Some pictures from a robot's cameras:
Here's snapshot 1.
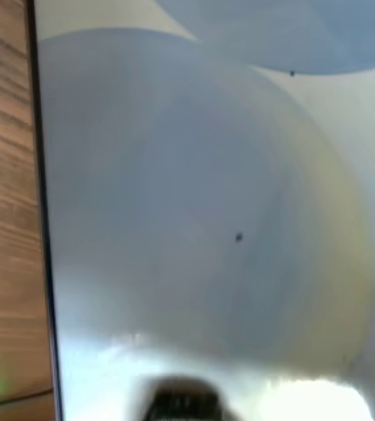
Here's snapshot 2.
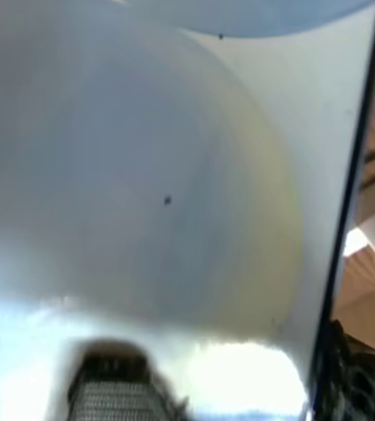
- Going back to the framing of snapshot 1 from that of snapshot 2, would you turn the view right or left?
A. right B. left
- B
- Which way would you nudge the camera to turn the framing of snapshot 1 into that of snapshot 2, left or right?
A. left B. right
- B
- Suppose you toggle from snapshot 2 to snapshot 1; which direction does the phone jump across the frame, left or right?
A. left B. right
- B
